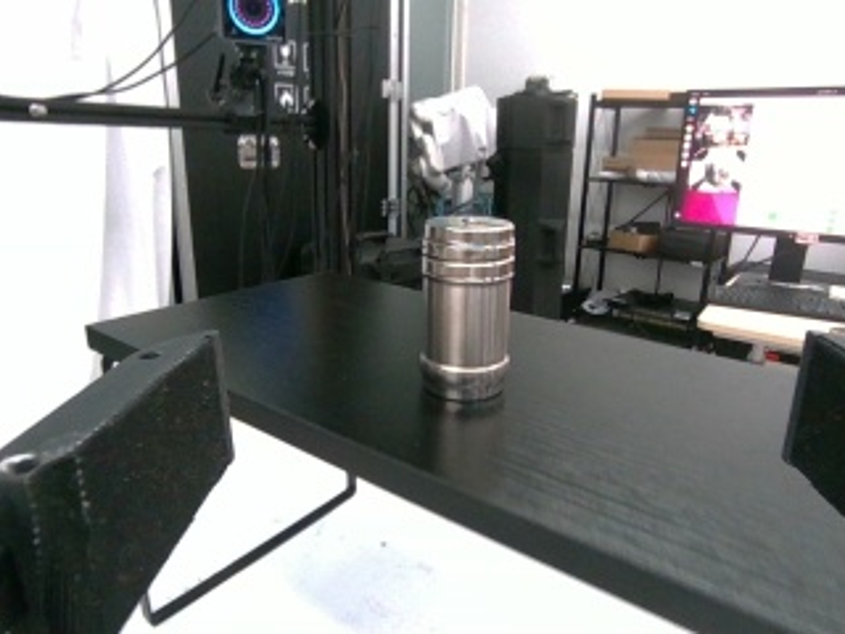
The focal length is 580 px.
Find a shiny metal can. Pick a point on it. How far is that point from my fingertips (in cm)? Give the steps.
Where the fingertips would meet: at (499, 349), depth: about 11.2 cm
Shiny metal can: at (468, 241), depth: about 24.3 cm
Ahead = object depth - fingertip depth = 24.3 - 11.2 = 13.1 cm
Right of the fingertips: about -0.3 cm
Down from the fingertips: about -3.8 cm
Total distance = sqrt(ahead^2 + right^2 + down^2) = sqrt(13.1^2 + (-0.3)^2 + (-3.8)^2) = 13.6 cm
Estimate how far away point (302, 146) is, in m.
2.198
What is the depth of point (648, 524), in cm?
18.3
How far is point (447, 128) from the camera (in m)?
2.776
